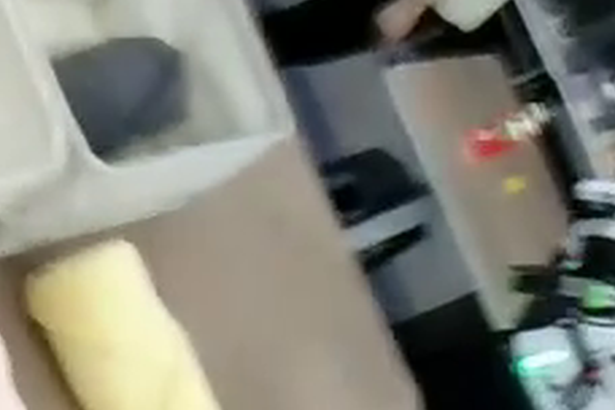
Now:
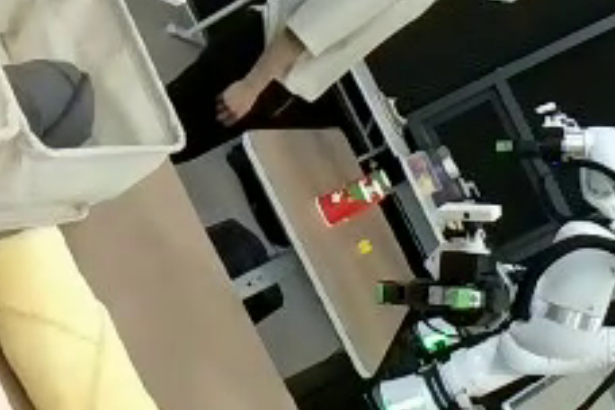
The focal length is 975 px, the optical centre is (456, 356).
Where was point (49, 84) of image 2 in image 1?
[133, 67]
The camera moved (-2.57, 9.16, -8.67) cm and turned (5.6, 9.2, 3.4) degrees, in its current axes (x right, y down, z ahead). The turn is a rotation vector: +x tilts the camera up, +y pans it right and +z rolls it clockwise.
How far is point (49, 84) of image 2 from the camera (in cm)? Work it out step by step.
Match in image 1: (133, 67)
Lens distortion: too large to triangulate
Depth: about 71.3 cm
